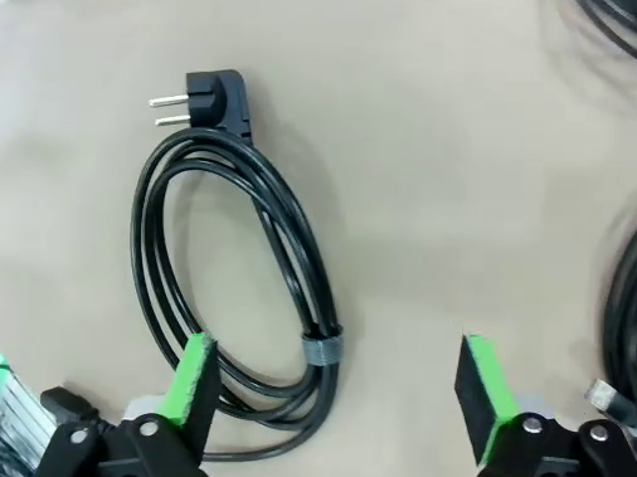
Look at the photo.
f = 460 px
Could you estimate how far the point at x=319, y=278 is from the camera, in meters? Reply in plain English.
The picture puts the point at x=319, y=278 at a depth of 0.21 m.
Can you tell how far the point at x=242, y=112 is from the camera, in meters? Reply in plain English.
The camera sees the point at x=242, y=112 at a depth of 0.21 m.
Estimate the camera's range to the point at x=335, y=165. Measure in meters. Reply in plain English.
Looking through the camera, the point at x=335, y=165 is about 0.22 m away.
